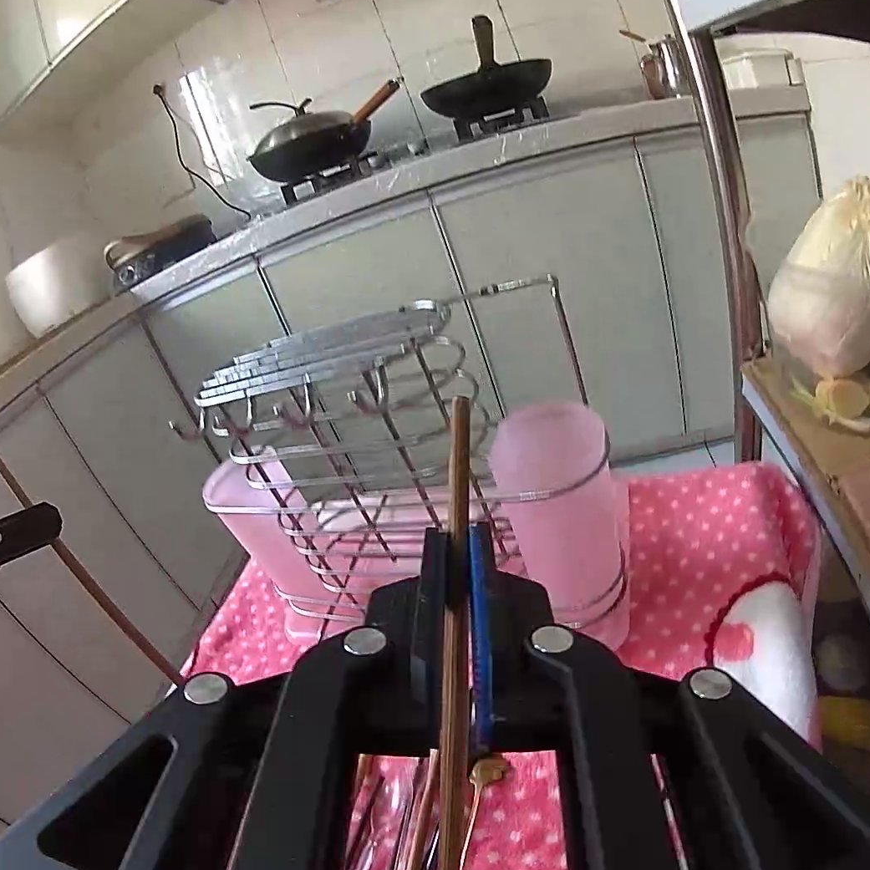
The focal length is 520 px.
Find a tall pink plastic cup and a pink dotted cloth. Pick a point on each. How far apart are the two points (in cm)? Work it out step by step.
Tall pink plastic cup: pixel (546, 446), depth ≈ 25.2 cm
Pink dotted cloth: pixel (714, 533), depth ≈ 34.9 cm
Difference in the image plane ≈ 16.9 cm
Depth difference = 34.9 - 25.2 = 9.7 cm
Distance = √(difference in the image plane² + depth difference²) = √(16.9² + 9.7²) = 19.5 cm
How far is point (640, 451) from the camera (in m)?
1.15
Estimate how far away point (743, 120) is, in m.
0.74
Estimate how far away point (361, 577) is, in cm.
39.6
